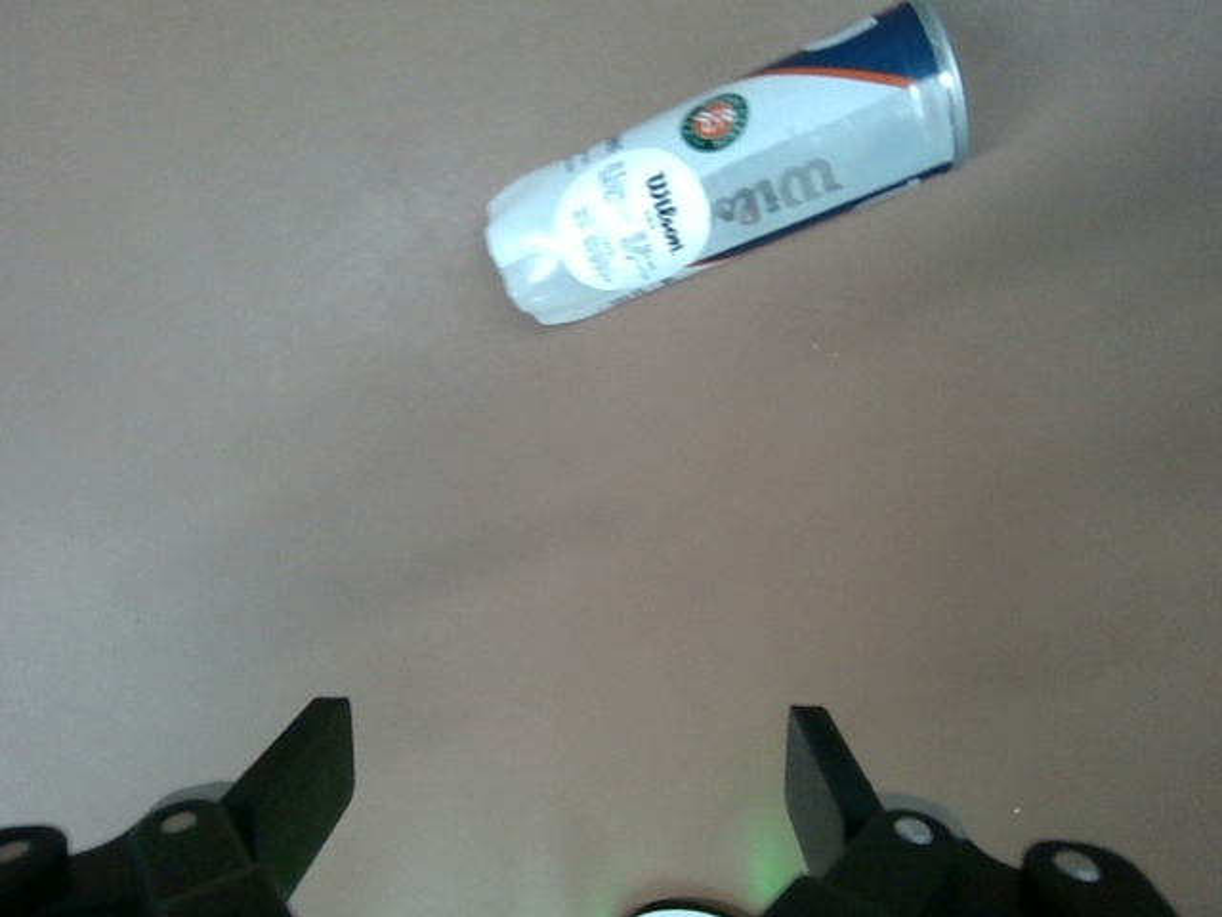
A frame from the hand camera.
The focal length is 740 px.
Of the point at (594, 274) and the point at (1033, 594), the point at (1033, 594) is lower.
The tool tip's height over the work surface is 0.294 metres.
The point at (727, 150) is 0.073 metres above the work surface.
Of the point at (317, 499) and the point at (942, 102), the point at (942, 102) is higher.
